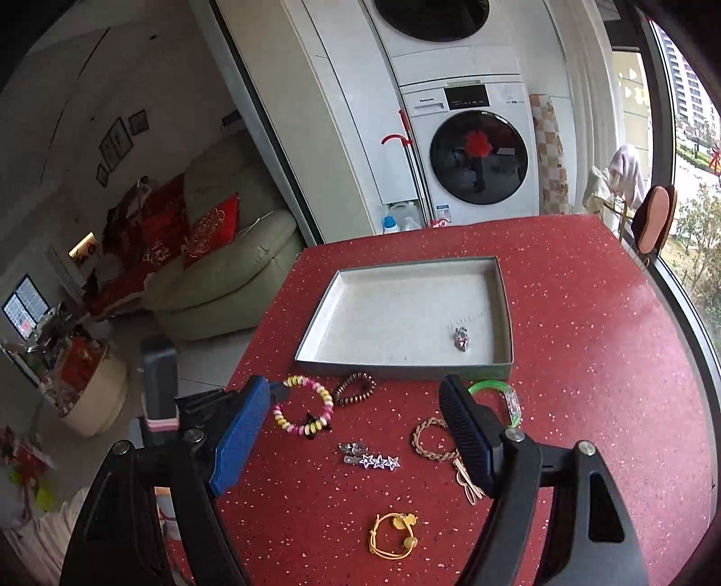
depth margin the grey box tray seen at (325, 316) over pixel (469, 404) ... 384 mm
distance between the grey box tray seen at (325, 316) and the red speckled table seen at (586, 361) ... 411 mm
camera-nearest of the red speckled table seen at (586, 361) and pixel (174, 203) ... The red speckled table seen at (586, 361)
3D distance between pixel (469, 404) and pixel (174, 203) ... 2582 mm
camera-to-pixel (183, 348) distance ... 1650 mm
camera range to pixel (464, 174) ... 1154 mm
